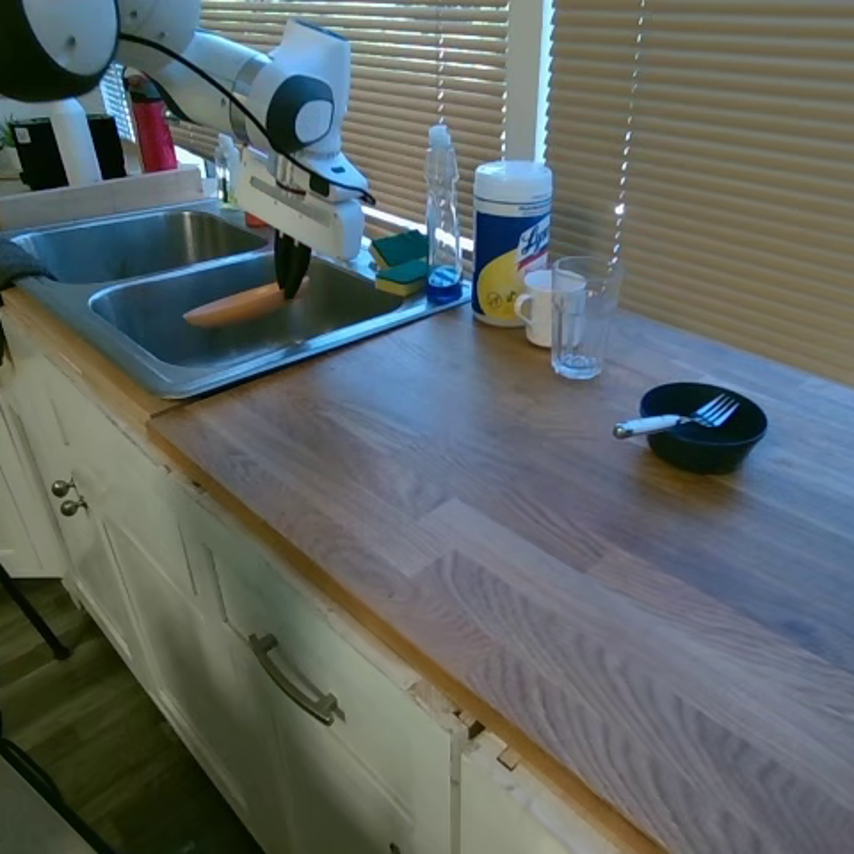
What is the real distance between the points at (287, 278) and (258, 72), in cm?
29.4
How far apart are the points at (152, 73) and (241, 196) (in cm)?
24.8
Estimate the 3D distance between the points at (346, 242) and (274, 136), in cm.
16.4
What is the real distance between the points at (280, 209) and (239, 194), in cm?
7.7
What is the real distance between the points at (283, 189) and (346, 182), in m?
0.09
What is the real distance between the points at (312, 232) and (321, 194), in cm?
6.3
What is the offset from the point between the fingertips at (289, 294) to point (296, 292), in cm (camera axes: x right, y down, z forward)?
1.1, -0.2, -0.4
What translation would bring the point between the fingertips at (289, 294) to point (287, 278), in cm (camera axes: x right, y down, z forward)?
0.4, -1.7, -2.7
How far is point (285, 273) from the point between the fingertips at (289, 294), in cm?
3.8
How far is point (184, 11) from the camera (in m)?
0.53
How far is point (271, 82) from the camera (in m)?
0.72
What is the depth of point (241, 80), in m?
0.72
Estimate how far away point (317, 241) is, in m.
0.90
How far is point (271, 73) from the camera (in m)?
0.72
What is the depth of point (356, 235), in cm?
88.6
